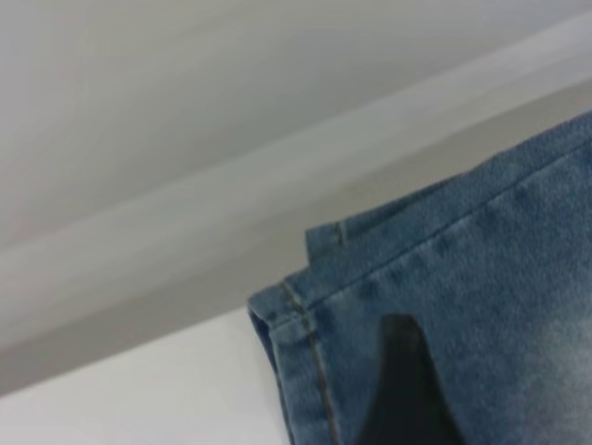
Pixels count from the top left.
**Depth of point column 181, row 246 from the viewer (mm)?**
299 millimeters

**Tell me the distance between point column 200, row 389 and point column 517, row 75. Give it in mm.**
211 millimeters

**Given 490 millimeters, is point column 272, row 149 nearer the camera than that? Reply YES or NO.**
YES

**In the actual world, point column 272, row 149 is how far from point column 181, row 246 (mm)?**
71 millimeters

